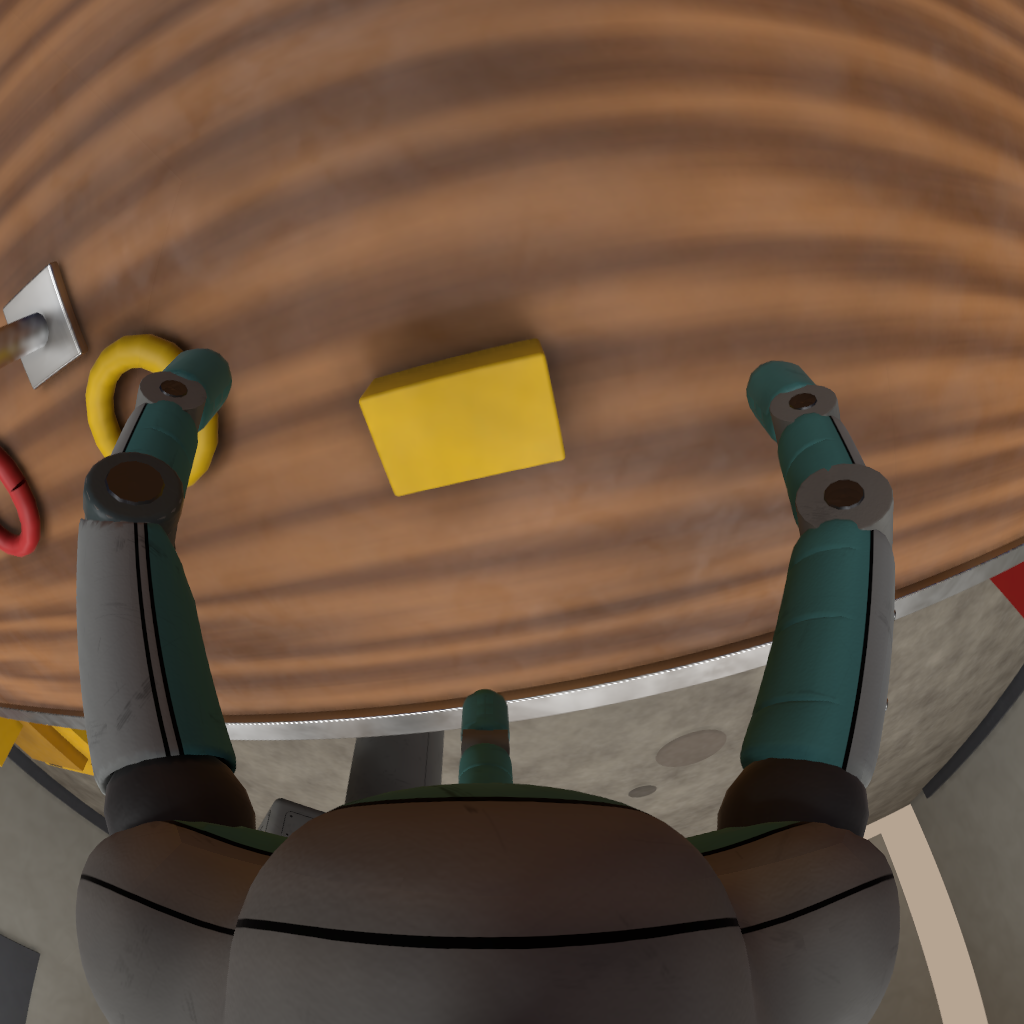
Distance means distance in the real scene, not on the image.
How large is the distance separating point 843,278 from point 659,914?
0.28m

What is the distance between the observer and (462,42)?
13.5 cm

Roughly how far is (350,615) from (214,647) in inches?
5.23

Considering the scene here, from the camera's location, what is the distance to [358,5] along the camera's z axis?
12.0 cm

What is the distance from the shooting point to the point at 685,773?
221.8 centimetres

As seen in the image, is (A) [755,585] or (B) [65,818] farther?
(B) [65,818]

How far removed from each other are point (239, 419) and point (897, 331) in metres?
0.37

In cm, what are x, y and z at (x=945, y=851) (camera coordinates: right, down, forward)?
(483.7, 378.8, 292.9)

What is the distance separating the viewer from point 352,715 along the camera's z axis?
1.170 ft

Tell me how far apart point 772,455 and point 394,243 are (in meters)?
0.22

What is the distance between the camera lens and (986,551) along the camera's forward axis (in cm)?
30.6

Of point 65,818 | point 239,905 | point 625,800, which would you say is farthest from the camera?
point 65,818

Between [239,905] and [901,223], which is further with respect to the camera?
[901,223]

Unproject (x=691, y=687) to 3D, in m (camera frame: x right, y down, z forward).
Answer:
(0.710, 0.694, 1.761)

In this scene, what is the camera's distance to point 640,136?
0.16 meters

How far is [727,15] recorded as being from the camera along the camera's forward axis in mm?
122

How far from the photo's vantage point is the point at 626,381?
8.83 inches

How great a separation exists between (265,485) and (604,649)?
0.24 m

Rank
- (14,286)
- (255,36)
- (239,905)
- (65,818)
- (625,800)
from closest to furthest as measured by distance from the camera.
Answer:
(239,905)
(255,36)
(14,286)
(625,800)
(65,818)

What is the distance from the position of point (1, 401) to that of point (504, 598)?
15.12 inches

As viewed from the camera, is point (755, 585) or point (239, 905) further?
point (755, 585)

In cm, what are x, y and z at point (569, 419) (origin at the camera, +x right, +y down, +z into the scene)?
(2.8, -4.5, 23.5)

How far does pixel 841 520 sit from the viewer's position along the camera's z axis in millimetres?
78
